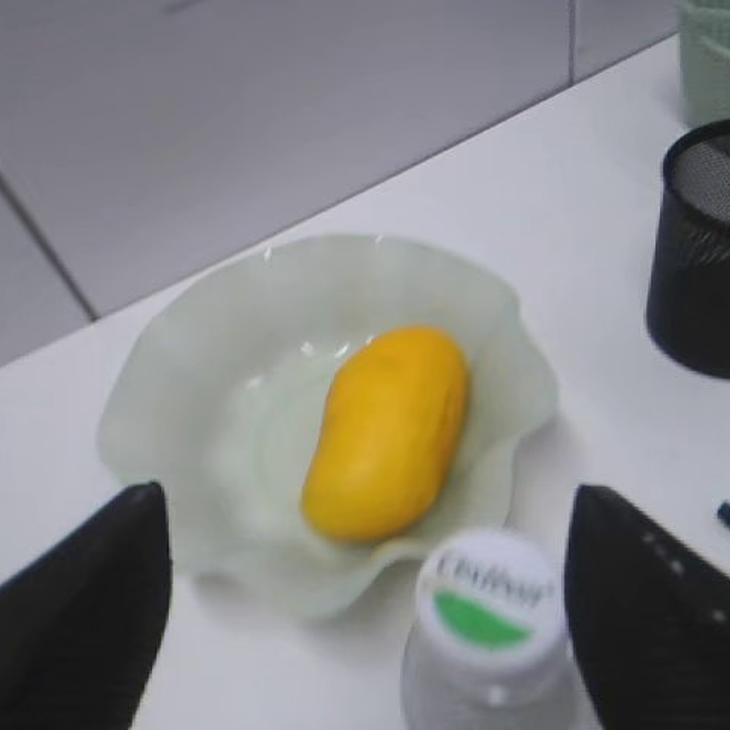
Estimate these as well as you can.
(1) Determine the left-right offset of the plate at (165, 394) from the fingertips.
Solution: Left: 10 centimeters
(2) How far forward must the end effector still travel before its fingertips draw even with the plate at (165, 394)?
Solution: About 24 centimeters
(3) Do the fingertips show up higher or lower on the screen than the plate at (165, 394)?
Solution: Lower
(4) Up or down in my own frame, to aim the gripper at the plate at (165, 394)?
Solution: Down
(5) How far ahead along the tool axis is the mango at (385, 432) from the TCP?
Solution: About 18 centimeters
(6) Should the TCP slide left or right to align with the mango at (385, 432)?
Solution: Right
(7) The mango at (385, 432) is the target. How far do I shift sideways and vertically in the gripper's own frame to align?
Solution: Right: 1 centimeter, then down: 8 centimeters
